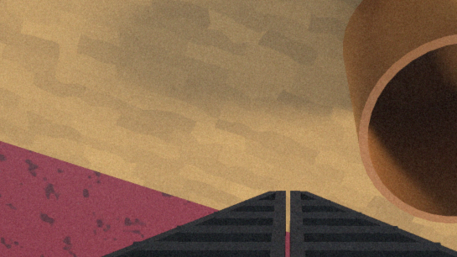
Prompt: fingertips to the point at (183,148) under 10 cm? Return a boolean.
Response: false

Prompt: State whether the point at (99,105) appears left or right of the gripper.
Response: left

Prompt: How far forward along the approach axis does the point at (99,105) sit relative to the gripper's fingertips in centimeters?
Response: around 16.8 cm

